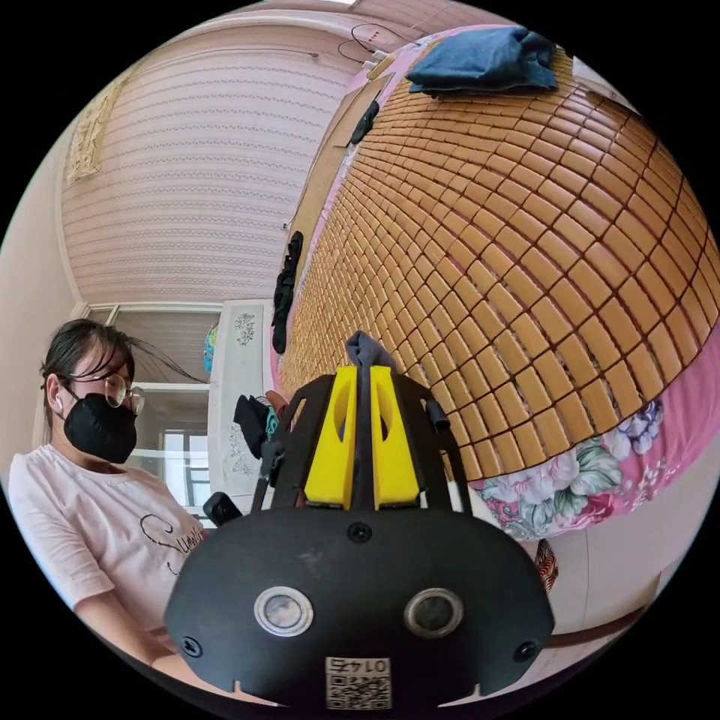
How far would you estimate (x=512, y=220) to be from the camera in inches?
4.96

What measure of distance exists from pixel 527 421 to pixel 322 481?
158 millimetres

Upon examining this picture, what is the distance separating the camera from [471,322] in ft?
0.577

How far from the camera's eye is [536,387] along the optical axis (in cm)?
12.4

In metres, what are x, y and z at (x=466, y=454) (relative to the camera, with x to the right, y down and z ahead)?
(0.102, 0.084, 0.177)

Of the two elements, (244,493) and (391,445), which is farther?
(244,493)

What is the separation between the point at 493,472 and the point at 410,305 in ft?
0.665

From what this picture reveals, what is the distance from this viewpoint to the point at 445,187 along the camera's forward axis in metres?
0.183

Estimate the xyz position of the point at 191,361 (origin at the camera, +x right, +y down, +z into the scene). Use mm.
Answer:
(-1462, -52, 1467)

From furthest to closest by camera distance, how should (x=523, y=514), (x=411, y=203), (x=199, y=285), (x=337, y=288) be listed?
(x=199, y=285) > (x=337, y=288) > (x=411, y=203) > (x=523, y=514)

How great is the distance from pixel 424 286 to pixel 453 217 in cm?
8.7

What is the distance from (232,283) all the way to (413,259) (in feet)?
5.969

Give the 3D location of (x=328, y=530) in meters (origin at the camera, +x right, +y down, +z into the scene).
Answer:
(-0.008, 0.041, 0.043)

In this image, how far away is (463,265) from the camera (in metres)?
0.178

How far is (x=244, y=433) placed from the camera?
84.8 centimetres

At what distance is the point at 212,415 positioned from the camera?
1.124 meters

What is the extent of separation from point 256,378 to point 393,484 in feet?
4.897

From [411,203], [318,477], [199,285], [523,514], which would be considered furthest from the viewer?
[199,285]

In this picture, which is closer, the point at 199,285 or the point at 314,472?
the point at 314,472

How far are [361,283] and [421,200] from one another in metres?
0.176

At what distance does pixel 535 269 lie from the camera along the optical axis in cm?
11.8

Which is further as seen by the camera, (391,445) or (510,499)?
(510,499)

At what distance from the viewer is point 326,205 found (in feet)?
1.878
